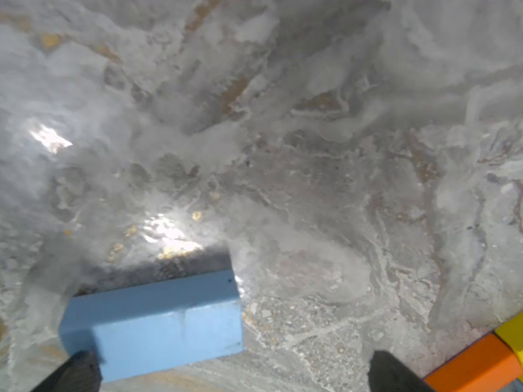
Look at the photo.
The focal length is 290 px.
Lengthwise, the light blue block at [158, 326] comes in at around 6.1 cm.
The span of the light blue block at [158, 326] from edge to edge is 3.2 cm.
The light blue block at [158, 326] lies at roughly 10.1 cm from the camera.
